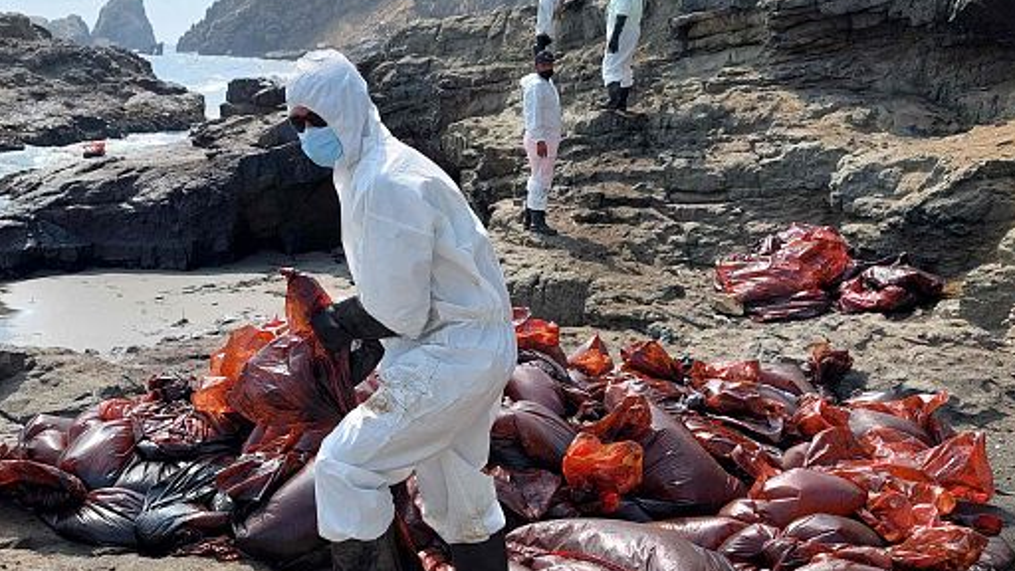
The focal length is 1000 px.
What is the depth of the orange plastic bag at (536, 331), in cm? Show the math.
Edges: (528, 308), (528, 350)
Actual size ~ 22.2 cm
Size in the image = 350 - 308 = 42 px
Distance from the camera = focal length * actual size / size in the image = 1000 * 22.2 / 42 = 528.6 cm
